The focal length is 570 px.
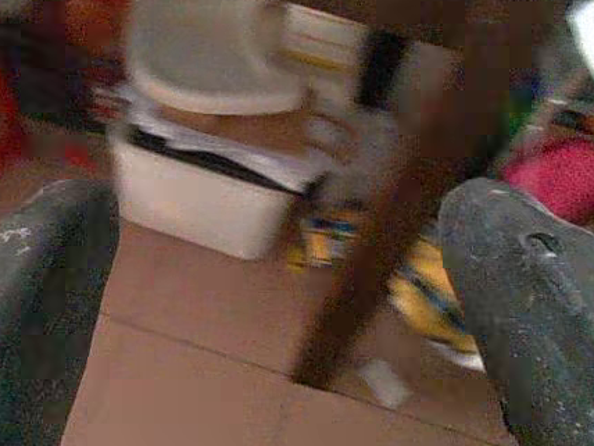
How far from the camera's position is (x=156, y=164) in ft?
2.821

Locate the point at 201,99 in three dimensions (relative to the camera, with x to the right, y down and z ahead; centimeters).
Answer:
(-14.5, -18.8, 84.1)

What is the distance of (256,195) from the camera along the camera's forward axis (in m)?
0.862

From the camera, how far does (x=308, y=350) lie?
813 millimetres

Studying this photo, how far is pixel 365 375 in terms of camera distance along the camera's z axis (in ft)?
2.976

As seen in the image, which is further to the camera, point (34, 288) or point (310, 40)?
point (310, 40)

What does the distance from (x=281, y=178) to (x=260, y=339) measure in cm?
25.8

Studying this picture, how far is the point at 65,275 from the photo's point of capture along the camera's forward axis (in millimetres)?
73

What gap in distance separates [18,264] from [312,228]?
3.019 ft

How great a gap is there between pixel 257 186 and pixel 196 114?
0.145 metres

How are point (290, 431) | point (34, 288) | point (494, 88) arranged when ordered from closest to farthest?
point (34, 288) → point (494, 88) → point (290, 431)

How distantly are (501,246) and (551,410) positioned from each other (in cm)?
2.4

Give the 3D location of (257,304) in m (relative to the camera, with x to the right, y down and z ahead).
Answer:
(-0.066, 0.134, 0.939)

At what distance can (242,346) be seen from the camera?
0.887 meters

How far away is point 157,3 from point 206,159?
1.138ft

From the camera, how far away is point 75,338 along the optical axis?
0.256ft

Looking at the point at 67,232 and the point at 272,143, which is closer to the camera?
the point at 67,232

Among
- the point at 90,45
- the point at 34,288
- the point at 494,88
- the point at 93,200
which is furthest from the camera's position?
the point at 90,45

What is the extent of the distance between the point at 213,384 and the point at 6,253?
813mm

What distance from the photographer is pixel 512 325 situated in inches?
3.21

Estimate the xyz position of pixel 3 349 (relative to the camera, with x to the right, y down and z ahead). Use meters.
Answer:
(-0.031, 0.014, 0.059)

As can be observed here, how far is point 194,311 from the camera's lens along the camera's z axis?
90.4 centimetres
